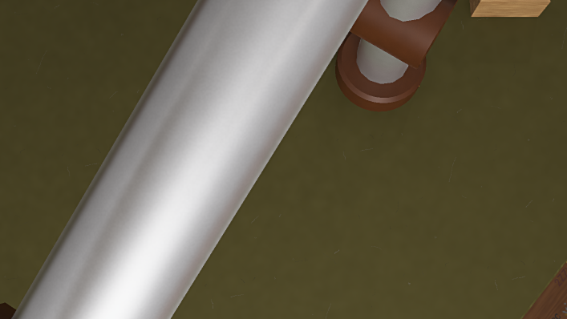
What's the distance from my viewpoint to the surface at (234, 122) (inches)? 9.1 inches
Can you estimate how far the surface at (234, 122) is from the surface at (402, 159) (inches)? 18.8 inches
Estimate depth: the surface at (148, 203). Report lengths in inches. 9.2 inches
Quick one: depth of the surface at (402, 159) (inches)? 27.1 inches
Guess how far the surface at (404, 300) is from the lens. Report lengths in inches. 25.7 inches
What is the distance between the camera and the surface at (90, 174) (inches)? 26.8 inches
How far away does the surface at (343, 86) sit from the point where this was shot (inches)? 27.0 inches
